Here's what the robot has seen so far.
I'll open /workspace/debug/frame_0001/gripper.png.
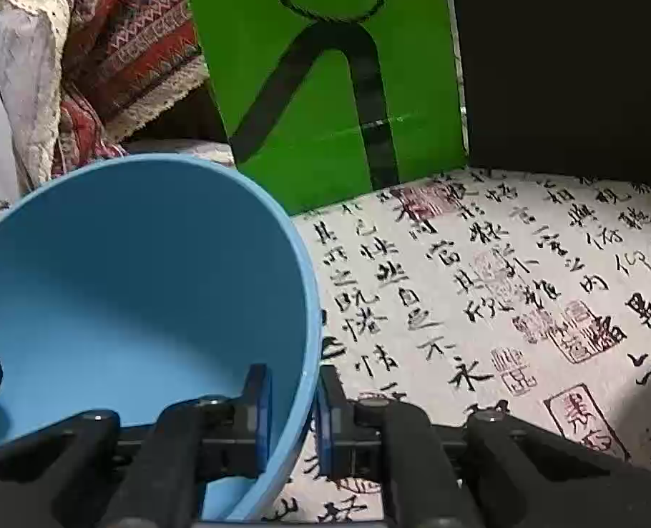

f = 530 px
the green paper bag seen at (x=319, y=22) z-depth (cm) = 32.1
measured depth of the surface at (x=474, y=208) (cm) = 35.9
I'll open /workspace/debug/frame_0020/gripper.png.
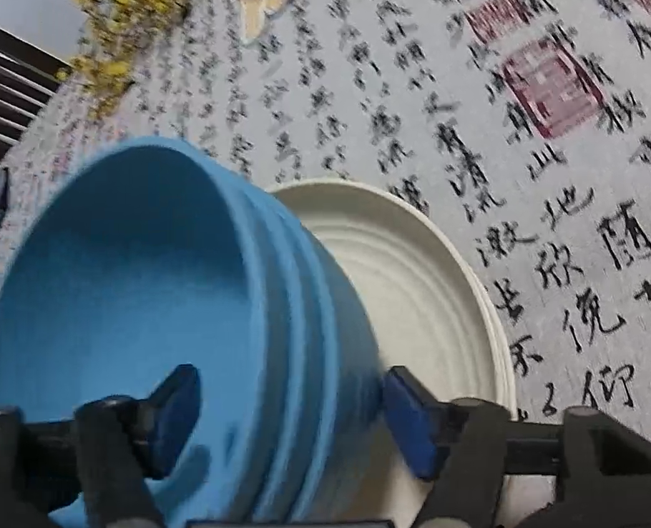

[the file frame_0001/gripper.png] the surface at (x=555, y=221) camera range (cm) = 33.1
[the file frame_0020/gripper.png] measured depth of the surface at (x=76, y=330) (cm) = 20.4
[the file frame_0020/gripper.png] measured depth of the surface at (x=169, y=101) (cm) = 48.8
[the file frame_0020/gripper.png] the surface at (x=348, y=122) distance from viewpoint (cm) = 32.2
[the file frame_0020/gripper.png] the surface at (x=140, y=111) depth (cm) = 52.5
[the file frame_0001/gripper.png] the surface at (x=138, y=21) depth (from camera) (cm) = 78.2
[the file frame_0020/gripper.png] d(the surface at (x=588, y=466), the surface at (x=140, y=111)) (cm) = 54.7
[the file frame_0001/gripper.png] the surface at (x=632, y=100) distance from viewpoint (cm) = 31.5
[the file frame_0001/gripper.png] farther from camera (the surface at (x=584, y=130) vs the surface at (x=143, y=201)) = surface at (x=584, y=130)
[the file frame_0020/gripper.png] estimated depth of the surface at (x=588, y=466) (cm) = 7.0
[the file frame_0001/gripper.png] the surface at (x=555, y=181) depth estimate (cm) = 36.8
